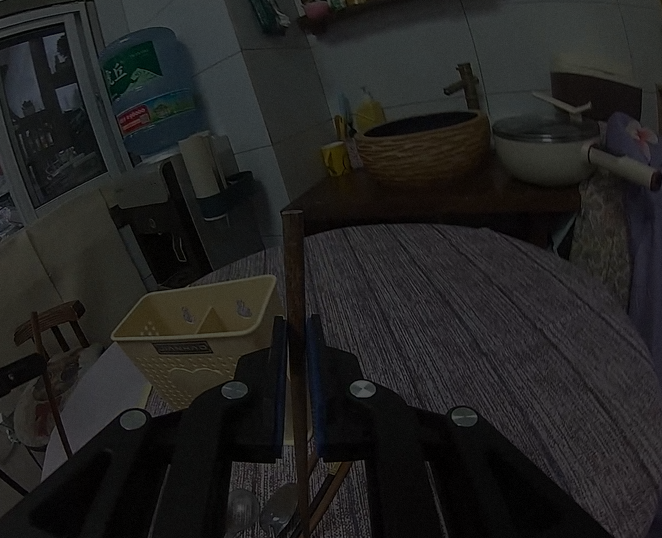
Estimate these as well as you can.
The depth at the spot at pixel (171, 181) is 30.4 inches.
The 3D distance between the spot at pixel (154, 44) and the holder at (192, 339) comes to 35.5 inches.
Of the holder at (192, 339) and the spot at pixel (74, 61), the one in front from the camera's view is the holder at (192, 339).
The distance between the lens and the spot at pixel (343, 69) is 41.1 inches.
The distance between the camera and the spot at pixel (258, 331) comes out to 8.3 inches.
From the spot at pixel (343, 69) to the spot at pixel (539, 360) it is 44.2 inches.
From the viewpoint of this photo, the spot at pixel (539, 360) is 11.3 inches away.
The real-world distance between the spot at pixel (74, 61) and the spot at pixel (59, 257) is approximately 27.1 inches.
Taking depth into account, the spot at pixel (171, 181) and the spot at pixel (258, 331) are 28.5 inches apart.
